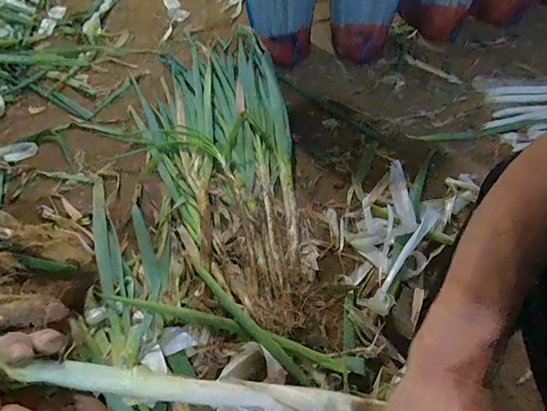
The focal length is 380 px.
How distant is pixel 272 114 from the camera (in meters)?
1.098

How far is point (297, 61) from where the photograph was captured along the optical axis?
1.330m

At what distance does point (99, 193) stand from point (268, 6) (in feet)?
2.554

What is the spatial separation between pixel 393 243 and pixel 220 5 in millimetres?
1319

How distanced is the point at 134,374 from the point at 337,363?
52.7 cm

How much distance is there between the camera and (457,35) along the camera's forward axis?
1530mm

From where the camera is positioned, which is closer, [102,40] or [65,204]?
[65,204]

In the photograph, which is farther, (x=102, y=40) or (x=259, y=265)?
(x=102, y=40)

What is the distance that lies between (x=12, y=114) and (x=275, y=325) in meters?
1.141

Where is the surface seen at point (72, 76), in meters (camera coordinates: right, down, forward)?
(-0.736, -0.471, 1.376)

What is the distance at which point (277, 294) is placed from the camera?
0.837m

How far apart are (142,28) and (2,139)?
70.0 cm

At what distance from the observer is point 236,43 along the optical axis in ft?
4.370

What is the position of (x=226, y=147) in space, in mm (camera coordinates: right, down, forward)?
(-132, -161, 1047)

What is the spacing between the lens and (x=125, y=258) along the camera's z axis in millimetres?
928

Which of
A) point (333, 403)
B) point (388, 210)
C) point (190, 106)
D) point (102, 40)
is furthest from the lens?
point (102, 40)

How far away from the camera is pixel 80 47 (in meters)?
1.460

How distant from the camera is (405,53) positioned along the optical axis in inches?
56.48

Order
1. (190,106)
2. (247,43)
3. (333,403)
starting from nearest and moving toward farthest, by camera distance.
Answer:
(333,403) < (190,106) < (247,43)

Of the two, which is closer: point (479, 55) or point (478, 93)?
point (478, 93)

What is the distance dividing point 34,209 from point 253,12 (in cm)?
90.8

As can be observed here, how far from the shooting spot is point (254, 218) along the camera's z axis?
3.043 feet

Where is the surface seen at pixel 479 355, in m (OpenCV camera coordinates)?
(0.165, 0.120, 0.300)
